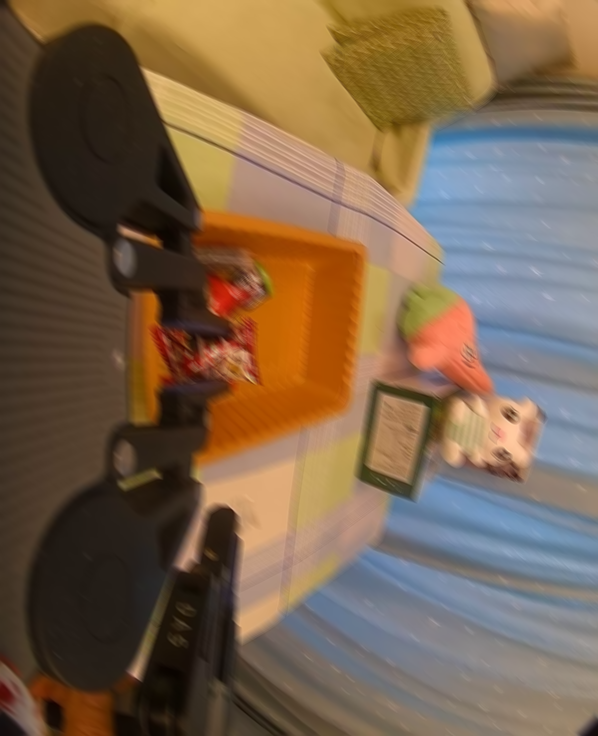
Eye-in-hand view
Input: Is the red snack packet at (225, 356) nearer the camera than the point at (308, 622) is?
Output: Yes.
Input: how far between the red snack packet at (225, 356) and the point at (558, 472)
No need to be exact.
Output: Roughly 85 cm.
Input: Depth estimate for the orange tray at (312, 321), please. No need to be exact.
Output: Roughly 44 cm.
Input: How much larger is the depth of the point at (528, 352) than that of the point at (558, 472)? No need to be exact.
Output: Roughly 17 cm.
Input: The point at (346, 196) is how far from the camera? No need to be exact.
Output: Roughly 45 cm.
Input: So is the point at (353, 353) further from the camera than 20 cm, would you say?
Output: Yes.
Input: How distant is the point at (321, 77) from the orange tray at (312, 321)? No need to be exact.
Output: Roughly 85 cm.
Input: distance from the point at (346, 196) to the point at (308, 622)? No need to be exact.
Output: Roughly 128 cm.
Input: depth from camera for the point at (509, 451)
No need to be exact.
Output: Roughly 52 cm.
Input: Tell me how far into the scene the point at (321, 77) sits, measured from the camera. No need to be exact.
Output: Roughly 76 cm.
